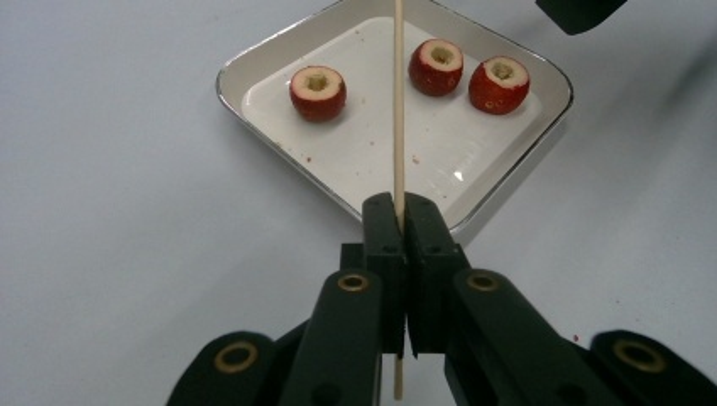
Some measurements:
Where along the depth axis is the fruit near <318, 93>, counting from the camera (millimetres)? Around 184 millimetres
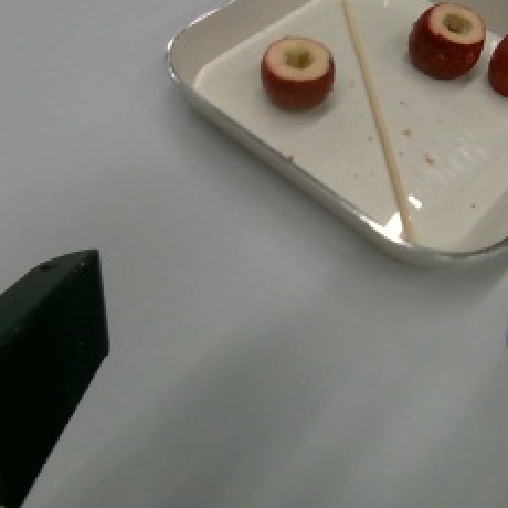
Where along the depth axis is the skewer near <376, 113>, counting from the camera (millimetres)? Around 195 millimetres
